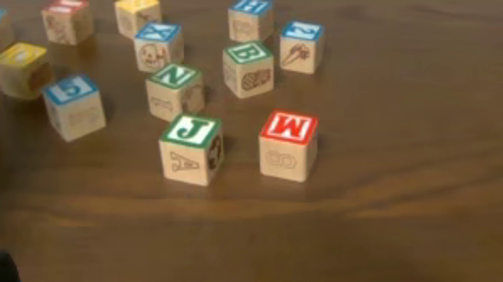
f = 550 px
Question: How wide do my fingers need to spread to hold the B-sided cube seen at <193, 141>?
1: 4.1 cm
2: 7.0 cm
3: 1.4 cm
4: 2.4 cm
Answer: 1

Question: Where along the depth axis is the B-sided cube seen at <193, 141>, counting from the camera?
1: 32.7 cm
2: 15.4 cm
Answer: 1

